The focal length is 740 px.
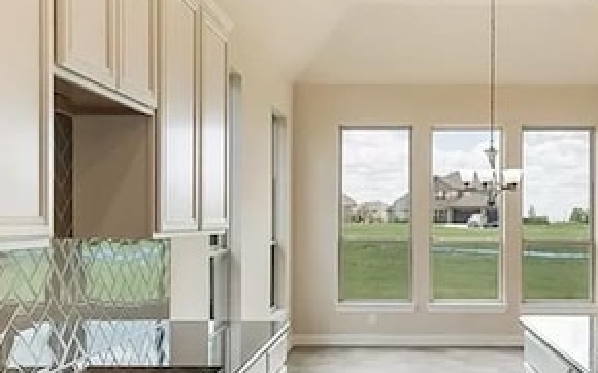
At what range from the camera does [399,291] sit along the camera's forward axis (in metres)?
8.39

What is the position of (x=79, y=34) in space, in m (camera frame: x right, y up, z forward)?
(-0.56, 0.40, 2.05)

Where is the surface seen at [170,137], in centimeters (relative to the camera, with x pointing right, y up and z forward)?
(-48, 18, 290)

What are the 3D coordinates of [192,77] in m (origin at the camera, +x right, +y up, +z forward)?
(-0.43, 0.46, 3.23)

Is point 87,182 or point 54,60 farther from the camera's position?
point 87,182

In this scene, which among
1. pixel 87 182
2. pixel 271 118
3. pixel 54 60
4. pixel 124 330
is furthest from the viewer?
pixel 271 118

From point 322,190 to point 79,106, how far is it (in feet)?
19.3

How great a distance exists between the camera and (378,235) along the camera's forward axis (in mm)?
8475

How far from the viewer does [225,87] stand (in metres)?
3.81

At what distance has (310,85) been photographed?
27.8ft

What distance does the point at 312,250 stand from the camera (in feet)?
27.5

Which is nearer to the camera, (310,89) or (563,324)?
(563,324)

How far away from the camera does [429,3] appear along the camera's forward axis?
274 inches

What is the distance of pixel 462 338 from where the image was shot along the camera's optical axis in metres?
8.12

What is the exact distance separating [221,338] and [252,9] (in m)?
3.04

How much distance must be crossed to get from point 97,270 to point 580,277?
640cm

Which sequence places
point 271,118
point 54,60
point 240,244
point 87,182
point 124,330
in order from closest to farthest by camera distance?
point 54,60 < point 87,182 < point 124,330 < point 240,244 < point 271,118

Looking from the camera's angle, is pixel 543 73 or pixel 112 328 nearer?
pixel 112 328

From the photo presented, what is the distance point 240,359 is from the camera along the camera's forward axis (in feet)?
9.34

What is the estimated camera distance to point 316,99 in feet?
27.8

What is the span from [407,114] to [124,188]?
5932 millimetres

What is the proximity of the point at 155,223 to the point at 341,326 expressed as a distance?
583 cm

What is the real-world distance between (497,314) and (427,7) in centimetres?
346
